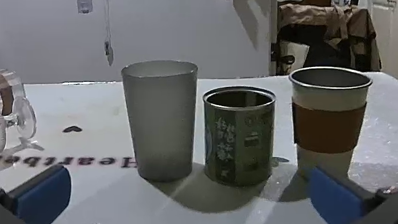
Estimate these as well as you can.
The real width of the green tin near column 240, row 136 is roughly 2.7 inches.
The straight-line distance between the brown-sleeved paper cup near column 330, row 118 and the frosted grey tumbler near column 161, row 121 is 6.2 inches.
